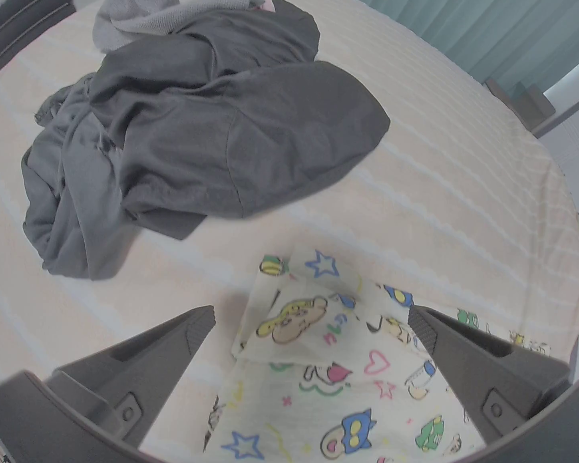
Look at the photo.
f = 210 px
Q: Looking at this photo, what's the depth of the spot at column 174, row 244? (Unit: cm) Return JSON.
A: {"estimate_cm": 16.0}
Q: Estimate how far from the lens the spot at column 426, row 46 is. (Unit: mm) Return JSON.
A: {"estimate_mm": 554}
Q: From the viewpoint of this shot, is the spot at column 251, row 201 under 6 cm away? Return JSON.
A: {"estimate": false}
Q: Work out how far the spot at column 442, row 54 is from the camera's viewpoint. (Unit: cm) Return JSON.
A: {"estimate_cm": 58.5}
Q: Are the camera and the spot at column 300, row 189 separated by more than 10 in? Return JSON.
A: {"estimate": false}
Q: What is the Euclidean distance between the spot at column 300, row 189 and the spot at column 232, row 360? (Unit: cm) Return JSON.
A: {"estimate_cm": 14.9}
